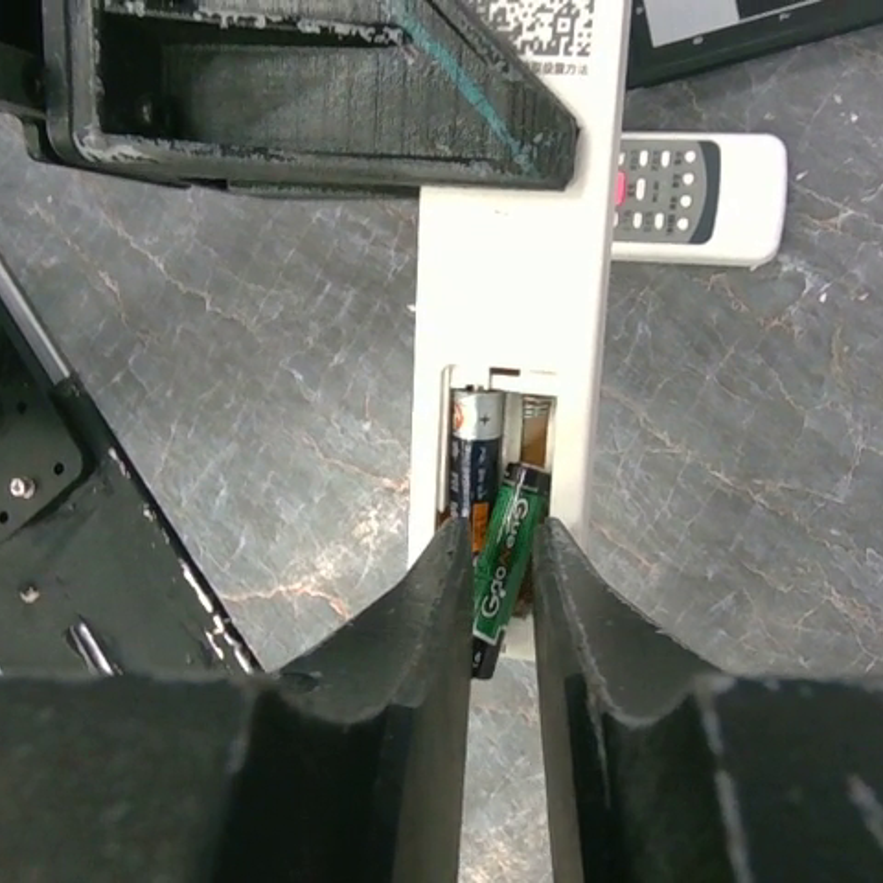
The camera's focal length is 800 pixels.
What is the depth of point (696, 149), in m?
0.330
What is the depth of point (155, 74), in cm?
13.8
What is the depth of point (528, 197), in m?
0.144
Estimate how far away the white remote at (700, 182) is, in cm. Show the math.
Physical size ≈ 5.4 cm
Edge pixels: (697, 263), (703, 134)
Apparent size = √((703 − 697)² + (263 − 134)²) = 129 px
Distance = focal length × physical size / apparent size = 800 × 5.4 / 129 = 33.5 cm
